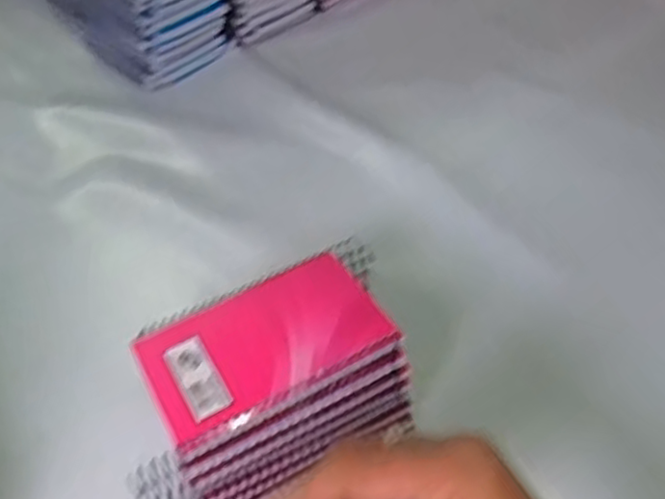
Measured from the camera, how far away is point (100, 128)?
66.3cm

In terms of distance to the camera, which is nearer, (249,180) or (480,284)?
(480,284)

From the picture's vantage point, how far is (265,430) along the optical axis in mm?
354

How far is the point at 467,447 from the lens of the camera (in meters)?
0.21

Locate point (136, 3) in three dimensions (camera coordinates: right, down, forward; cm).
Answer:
(-18.0, -22.6, 63.6)

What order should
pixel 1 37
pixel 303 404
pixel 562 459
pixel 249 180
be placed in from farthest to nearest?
pixel 1 37, pixel 249 180, pixel 562 459, pixel 303 404

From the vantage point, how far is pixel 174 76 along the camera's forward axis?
702mm

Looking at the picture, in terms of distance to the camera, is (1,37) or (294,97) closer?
(294,97)

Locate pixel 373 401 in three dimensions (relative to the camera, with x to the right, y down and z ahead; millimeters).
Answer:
(23, 84, 384)

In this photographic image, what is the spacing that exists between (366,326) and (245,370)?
70 millimetres

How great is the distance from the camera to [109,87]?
2.321 ft

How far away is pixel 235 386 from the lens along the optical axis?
36.2cm

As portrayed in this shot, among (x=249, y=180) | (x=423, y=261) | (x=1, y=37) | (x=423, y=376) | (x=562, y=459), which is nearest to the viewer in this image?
(x=562, y=459)

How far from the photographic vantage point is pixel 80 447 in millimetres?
432

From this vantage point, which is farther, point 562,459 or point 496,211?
point 496,211

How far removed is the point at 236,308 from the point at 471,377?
0.16m

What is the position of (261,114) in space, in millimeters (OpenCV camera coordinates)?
(-67, -127, 651)

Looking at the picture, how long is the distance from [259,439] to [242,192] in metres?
0.28

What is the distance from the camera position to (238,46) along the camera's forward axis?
741 mm

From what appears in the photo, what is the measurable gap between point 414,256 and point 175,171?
235mm

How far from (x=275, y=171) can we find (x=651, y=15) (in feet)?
1.64

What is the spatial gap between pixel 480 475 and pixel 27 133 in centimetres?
59.0

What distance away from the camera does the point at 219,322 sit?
0.39 m
